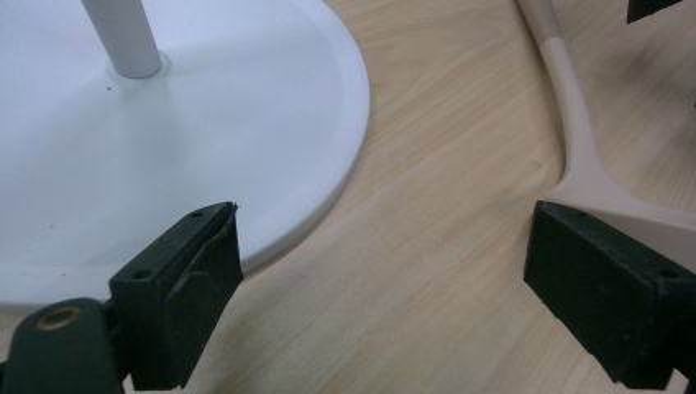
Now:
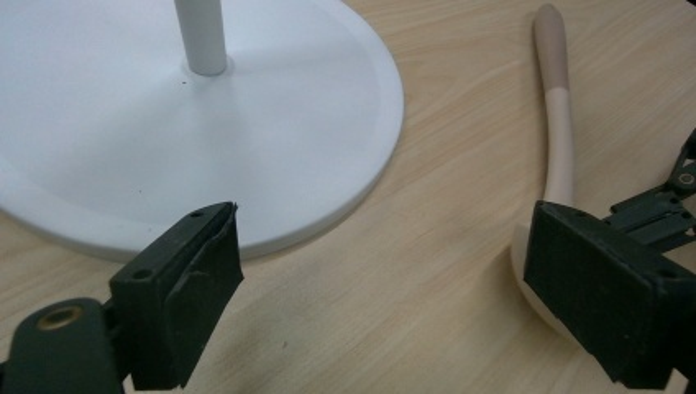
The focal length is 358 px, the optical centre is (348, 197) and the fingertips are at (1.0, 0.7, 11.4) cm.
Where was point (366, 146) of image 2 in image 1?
[328, 149]
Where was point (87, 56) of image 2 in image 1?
out of view
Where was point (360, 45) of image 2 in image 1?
[317, 29]
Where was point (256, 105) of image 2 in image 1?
[197, 109]
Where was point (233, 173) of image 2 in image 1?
[173, 191]
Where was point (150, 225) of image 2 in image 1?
[64, 270]
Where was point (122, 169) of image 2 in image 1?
[33, 200]
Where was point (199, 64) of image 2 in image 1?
[126, 67]
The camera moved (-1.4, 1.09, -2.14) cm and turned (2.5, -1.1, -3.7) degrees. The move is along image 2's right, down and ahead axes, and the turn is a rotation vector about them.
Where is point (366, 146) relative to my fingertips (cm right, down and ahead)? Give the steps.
Same point in image 1: (328, 149)
Lens distortion: small
With the camera's turn undone = (328, 149) rotated by (-2.5, 1.1, 3.7) degrees = (338, 164)
Shift in x = 338 − 366 = -28 px
Pixels from centre = 338 − 348 = -10 px
Depth = (focal length × move right − pixels from centre × move ahead) / shift = (358 × (-1.4) − (-10) × (-2.14)) / (-28) = (-501.2 − 21.4) / (-28) = -522.6 / (-28) = 18.7 cm
Right of the camera = (x − centre x) × depth / focal length = (366 − 348) × 18.7 / 358 = 0.9 cm
Down from the camera = (y − centre y) × depth / focal length = (146 − 197) × 18.7 / 358 = -2.7 cm
Offset = (right, down, depth) − fingertips = (0.9, -2.7, 18.7) − (1.0, 0.7, 11.4) = (-0.1, -3.4, 7.3) cm
Between the fingers? no
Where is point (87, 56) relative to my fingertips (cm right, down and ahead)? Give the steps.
Same point in image 1: out of view, so can't triangulate
Estimated depth ≈ 16.9 cm
Right of the camera ≈ -12.5 cm
Down from the camera ≈ -6.7 cm
Offset = (right, down, depth) − fingertips = (-12.5, -6.7, 16.9) − (1.0, 0.7, 11.4) = (-13.5, -7.4, 5.5) cm
Between the fingers? no
